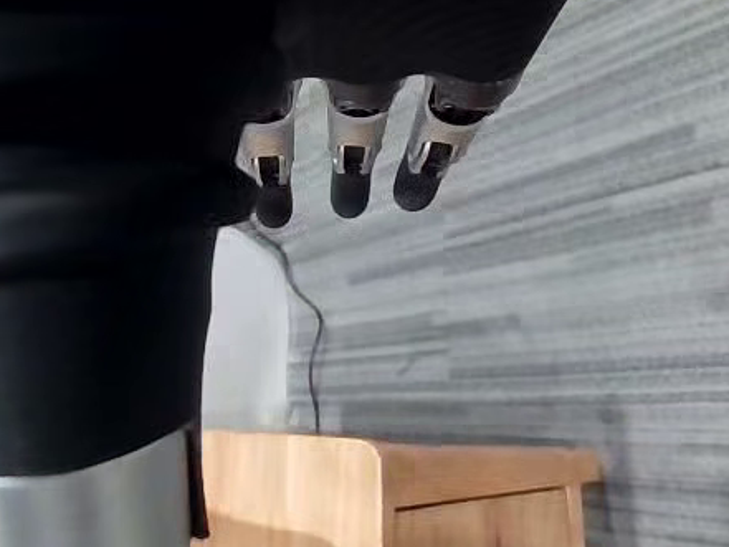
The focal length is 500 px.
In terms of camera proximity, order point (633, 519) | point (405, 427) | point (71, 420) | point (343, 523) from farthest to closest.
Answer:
point (405, 427) > point (633, 519) > point (343, 523) > point (71, 420)

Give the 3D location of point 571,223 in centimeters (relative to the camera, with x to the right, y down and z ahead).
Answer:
(27.9, -6.6, 73.6)

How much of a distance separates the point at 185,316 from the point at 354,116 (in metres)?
0.110

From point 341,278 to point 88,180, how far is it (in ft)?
3.121

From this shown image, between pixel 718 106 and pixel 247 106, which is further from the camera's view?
pixel 718 106

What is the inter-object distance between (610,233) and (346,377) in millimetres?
482

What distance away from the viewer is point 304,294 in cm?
105.4

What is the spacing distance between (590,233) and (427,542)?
1.666 ft

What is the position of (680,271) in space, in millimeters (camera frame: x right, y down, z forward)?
(367, 1, 643)

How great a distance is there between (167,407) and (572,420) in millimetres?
699

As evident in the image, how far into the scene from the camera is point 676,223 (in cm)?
65.9

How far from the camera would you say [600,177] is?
72.9 centimetres

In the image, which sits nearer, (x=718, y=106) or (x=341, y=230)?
(x=718, y=106)

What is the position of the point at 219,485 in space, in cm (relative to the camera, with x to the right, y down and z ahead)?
(-12.6, 18.5, 41.1)

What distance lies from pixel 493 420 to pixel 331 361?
34.1cm

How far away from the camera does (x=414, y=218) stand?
2.993ft

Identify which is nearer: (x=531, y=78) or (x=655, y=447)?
(x=655, y=447)

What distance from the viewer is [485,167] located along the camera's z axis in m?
0.845

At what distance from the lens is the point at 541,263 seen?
747 mm

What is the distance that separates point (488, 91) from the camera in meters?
0.118

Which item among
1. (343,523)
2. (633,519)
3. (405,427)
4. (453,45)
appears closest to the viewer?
(453,45)

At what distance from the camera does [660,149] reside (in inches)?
27.24

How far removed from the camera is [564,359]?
2.279ft
